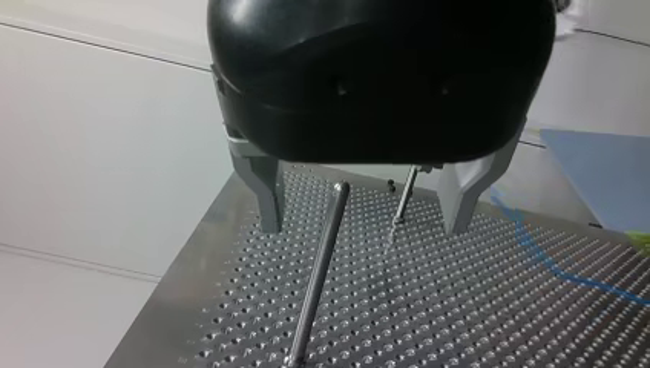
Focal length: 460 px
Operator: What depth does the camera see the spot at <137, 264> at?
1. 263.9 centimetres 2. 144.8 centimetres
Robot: 2. 144.8 centimetres
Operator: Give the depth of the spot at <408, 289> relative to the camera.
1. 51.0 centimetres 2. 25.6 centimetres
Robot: 1. 51.0 centimetres
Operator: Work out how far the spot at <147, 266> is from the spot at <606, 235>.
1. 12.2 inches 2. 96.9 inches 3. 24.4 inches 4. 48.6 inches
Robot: 4. 48.6 inches
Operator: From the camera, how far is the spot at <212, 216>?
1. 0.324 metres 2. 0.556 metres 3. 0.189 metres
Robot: 2. 0.556 metres
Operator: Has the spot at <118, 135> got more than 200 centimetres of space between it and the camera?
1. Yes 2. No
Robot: 2. No
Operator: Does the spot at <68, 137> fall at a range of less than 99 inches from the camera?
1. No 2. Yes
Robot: 2. Yes
